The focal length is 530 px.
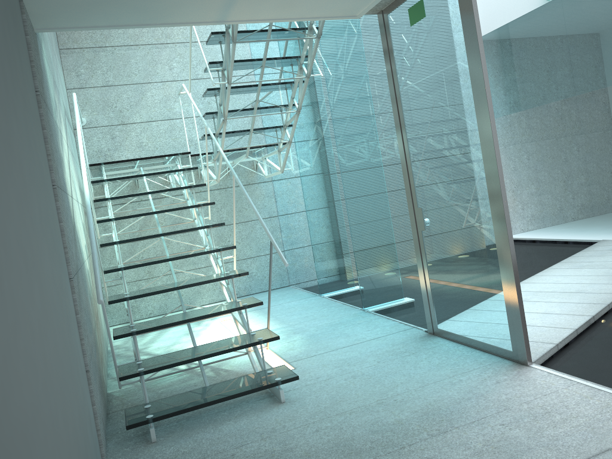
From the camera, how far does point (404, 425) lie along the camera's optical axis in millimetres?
2171

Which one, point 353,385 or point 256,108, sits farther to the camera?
point 256,108

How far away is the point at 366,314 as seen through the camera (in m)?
4.14

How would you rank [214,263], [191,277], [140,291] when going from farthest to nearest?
1. [191,277]
2. [214,263]
3. [140,291]

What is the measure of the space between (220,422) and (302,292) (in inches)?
119

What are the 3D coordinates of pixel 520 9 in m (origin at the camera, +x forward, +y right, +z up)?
(6.19, 2.51, 2.35)

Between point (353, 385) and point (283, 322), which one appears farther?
point (283, 322)

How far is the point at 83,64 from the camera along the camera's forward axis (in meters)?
5.34

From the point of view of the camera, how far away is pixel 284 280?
6.01m

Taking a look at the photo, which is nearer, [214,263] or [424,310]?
[424,310]

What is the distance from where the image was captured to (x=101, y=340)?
3.69 metres

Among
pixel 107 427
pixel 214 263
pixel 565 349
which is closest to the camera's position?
pixel 107 427

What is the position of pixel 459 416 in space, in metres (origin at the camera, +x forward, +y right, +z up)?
(2.16, 0.63, -0.84)

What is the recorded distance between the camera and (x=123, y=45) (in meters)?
5.49

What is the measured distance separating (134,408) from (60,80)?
294 cm

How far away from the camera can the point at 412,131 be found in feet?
10.4

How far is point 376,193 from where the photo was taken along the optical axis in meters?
3.74

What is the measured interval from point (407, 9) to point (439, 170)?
935 millimetres

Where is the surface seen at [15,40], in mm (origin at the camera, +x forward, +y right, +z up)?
(1859, -1018, 599)

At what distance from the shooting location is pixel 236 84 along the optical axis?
5.89 m

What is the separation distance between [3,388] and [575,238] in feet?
20.8

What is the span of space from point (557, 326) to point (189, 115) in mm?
4129

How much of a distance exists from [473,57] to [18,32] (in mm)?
1983
